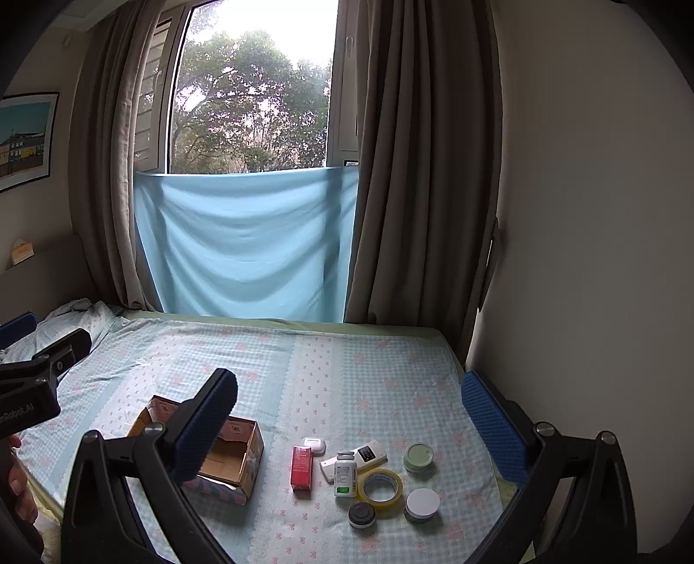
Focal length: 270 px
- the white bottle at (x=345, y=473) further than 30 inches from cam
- no
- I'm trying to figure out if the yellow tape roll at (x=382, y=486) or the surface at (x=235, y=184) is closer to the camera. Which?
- the yellow tape roll at (x=382, y=486)
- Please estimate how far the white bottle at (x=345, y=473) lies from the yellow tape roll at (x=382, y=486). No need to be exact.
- 4 inches
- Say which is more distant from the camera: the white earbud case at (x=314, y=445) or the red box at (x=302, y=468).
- the white earbud case
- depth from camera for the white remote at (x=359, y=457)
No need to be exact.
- 21 inches
